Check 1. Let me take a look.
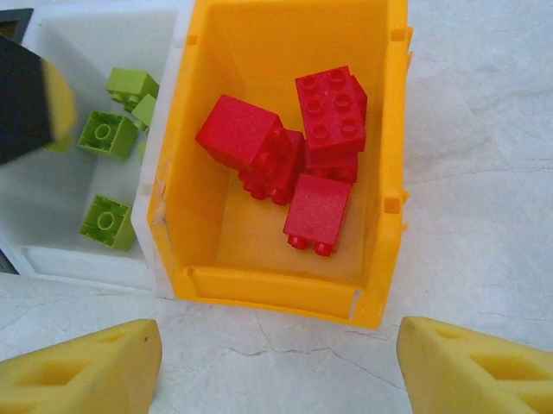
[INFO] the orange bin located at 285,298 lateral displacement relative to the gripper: 0.2in right
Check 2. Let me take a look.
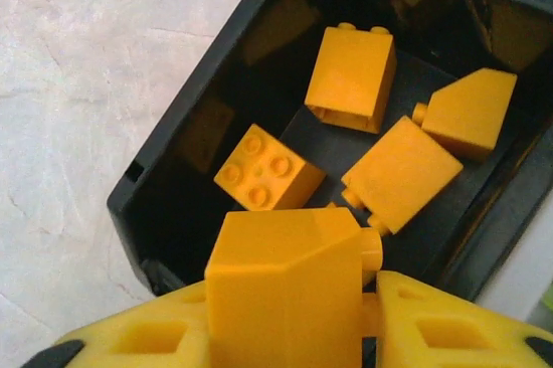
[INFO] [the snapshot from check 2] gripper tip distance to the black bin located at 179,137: 3.2in
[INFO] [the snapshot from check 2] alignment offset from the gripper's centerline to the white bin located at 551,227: 2.6in right, 0.3in up
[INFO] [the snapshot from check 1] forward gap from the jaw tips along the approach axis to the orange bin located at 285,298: 3.1in
